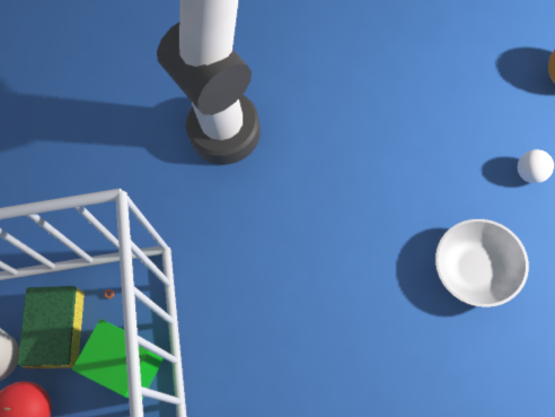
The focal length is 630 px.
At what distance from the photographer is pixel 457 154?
2.566 feet

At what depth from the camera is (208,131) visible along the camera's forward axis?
0.76 m

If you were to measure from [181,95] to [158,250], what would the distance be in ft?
0.72

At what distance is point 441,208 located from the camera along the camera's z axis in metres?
0.76

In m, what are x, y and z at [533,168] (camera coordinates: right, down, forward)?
(0.298, -0.046, 0.731)

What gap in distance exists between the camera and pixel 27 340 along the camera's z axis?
70.5 centimetres

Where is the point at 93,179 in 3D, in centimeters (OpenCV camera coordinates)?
(-23.5, -3.7, 80.5)

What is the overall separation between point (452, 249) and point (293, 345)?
0.22 metres

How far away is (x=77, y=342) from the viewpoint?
2.368 ft

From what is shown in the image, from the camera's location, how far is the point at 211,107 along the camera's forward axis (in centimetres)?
66.9

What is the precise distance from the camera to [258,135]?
795mm

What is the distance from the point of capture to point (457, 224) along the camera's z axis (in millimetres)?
721
